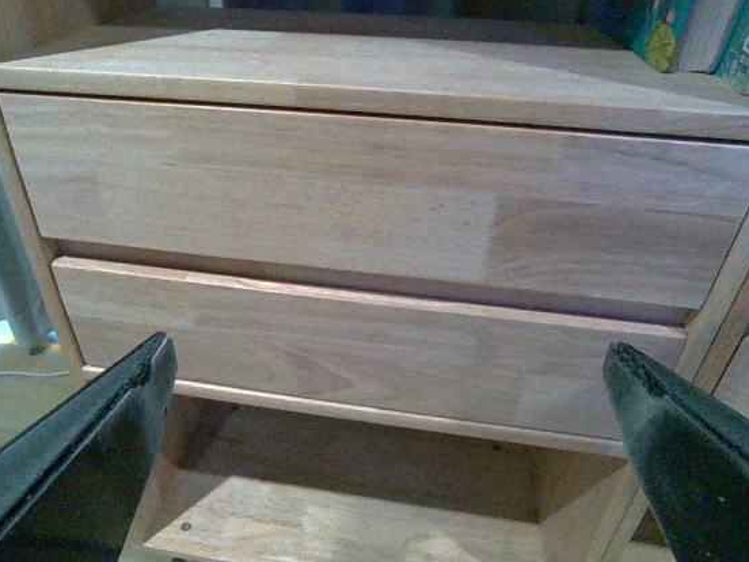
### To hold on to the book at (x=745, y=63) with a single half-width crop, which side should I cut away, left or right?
left

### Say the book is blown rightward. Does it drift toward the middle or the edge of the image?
the edge

